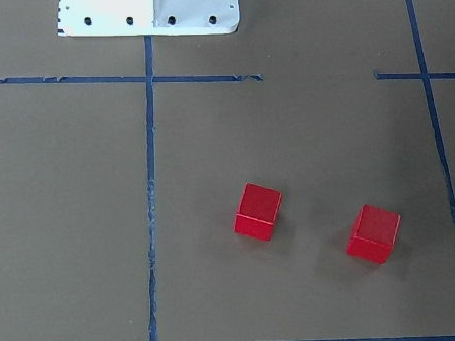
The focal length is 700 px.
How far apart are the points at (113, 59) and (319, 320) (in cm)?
47.7
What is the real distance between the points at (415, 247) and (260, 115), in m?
0.278
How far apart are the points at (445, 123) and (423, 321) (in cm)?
30.8
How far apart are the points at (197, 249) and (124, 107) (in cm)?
23.8
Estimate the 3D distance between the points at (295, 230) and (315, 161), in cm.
11.3
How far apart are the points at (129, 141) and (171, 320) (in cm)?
26.6
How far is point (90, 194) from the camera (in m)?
0.918
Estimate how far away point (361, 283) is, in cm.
88.3
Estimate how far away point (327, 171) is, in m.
0.951
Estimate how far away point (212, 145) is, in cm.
95.8
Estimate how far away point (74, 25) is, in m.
1.017
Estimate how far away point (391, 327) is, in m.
0.856
